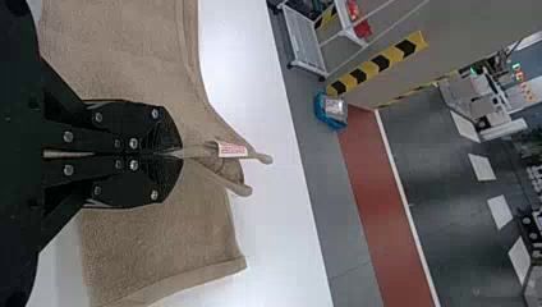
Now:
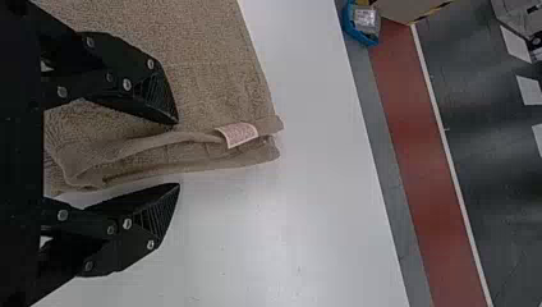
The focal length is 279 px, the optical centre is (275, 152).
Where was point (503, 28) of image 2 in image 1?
[453, 113]
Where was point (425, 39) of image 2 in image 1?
[387, 122]
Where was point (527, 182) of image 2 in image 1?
[488, 255]
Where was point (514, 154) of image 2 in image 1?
[474, 227]
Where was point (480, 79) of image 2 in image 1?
[437, 157]
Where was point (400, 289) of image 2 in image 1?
out of view
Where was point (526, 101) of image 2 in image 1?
[479, 177]
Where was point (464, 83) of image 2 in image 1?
[424, 161]
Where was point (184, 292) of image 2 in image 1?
out of view
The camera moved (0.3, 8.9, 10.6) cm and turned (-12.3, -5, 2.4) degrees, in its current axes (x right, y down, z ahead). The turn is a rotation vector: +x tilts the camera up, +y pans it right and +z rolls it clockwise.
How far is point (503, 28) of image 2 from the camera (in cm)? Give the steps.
Match in image 1: (453, 113)
Lens distortion: small
With the camera's turn undone = (453, 113) rotated by (12.3, 5, -2.4) degrees = (499, 35)
Parallax in y = 35 - 28 = 7 px, too small to triangulate
Depth: about 492.5 cm
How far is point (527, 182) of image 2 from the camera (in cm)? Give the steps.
Match in image 1: (488, 255)
Lens distortion: small
With the camera's turn undone = (488, 255) rotated by (12.3, 5, -2.4) degrees = (520, 186)
Parallax in x = 520 - 527 = -7 px, too small to triangulate
Depth: about 378.1 cm
